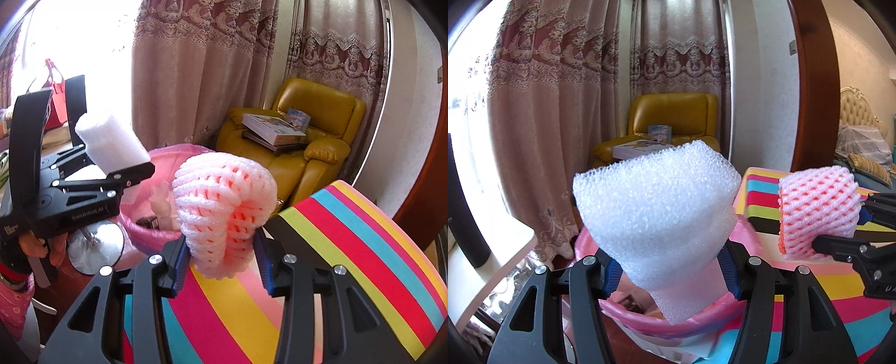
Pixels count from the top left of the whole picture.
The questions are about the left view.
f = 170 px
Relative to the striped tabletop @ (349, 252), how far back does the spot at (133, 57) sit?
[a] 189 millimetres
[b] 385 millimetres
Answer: [b]
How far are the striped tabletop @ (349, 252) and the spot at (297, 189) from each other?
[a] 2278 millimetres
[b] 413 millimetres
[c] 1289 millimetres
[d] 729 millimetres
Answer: [d]
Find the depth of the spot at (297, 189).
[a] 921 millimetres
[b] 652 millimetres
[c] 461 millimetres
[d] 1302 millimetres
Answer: [a]
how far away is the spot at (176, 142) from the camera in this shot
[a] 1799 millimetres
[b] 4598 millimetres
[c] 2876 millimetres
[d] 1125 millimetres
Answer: [d]
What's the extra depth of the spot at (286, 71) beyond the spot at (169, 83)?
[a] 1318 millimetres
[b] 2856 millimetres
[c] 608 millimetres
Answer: [c]
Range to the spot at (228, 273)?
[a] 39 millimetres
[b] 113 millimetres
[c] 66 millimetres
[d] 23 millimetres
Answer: [b]
